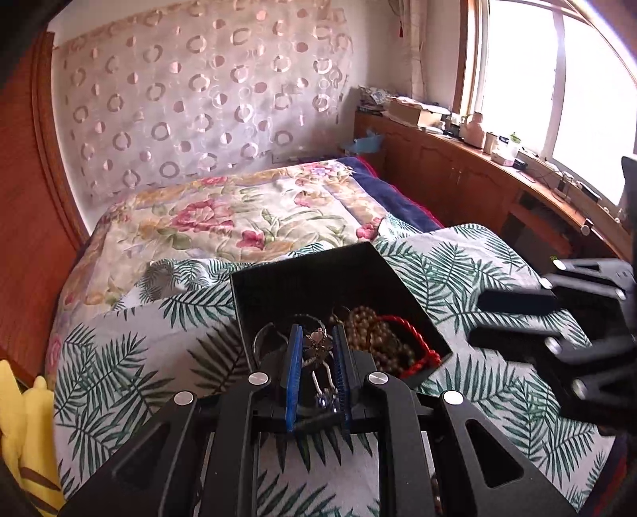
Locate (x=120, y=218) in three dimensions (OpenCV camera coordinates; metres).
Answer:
(-0.881, -0.235, 0.813)

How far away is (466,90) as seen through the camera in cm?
119.0

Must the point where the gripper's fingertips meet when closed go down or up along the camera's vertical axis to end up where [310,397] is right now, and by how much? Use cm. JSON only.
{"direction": "down", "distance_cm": 5.9}

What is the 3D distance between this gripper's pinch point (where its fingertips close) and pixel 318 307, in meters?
0.096

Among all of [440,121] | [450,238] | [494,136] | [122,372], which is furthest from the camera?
[440,121]

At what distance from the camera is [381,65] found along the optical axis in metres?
1.527

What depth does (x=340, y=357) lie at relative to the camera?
0.094m

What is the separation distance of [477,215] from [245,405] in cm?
146.7

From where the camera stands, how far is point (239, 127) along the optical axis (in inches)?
60.99

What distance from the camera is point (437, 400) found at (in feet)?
0.230

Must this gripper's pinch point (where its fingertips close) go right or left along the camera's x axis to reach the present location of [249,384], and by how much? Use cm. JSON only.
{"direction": "left", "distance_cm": 2.3}

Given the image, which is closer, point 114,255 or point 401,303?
point 401,303

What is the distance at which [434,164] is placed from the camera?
130.9 cm

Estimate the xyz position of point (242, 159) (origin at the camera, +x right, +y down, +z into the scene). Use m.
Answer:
(-0.599, -0.879, 1.732)

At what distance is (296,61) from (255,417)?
2.041 m

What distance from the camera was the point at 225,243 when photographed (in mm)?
750

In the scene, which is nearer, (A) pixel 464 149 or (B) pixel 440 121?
(A) pixel 464 149

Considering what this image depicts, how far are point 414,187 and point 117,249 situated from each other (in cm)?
172.0

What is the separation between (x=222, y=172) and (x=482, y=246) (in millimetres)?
1885

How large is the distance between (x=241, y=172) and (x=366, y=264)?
6.174 ft

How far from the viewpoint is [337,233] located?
0.811m

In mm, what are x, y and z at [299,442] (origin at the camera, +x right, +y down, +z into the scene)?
(-13, 125, 146)

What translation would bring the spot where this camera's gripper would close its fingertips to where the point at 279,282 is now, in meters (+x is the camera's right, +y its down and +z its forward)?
(-0.032, -0.025, 0.074)

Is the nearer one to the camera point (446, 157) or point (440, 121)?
point (446, 157)

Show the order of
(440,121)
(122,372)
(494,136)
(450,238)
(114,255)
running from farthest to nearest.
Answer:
1. (440,121)
2. (494,136)
3. (114,255)
4. (450,238)
5. (122,372)

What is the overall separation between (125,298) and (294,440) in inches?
25.16

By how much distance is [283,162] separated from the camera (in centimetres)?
189.4
